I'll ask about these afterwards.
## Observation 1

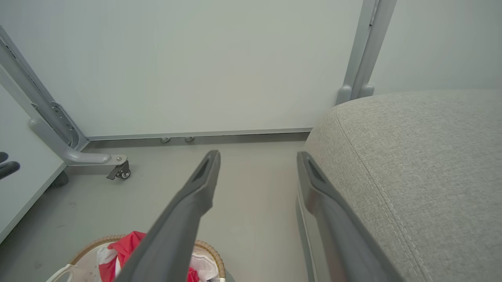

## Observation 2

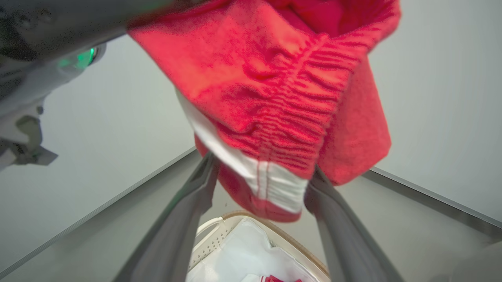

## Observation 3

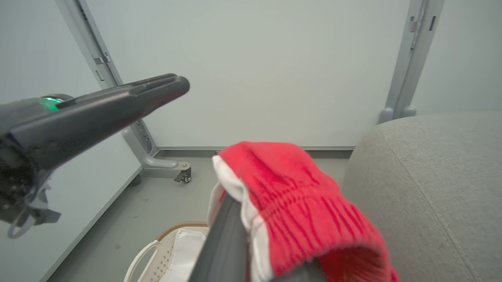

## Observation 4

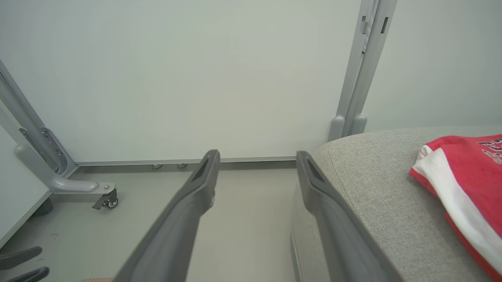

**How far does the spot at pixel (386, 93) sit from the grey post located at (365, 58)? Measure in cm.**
Looks like 12.7 cm.

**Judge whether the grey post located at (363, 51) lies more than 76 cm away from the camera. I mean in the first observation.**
No.

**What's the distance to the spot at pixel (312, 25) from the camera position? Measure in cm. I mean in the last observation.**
Estimated at 44.4 cm.

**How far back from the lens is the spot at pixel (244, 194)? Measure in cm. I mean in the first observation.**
Somewhere near 57.9 cm.

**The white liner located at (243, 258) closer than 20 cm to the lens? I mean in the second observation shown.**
No.

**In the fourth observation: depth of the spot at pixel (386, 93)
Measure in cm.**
53.5 cm, roughly.

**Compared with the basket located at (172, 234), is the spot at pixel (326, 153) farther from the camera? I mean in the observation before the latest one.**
Yes.

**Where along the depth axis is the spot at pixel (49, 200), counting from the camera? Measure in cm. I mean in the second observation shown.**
41.9 cm from the camera.

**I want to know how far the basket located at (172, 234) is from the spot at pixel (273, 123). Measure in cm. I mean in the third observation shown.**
That's roughly 48.0 cm.

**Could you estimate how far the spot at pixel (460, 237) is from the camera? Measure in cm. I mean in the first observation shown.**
Depth: 14.8 cm.

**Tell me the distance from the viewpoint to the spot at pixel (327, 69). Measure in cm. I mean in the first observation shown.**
Looks like 54.4 cm.

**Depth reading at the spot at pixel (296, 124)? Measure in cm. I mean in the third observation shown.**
Roughly 70.9 cm.

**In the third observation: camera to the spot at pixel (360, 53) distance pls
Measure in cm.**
I'd say 54.5 cm.

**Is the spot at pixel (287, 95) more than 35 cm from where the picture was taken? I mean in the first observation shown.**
Yes.

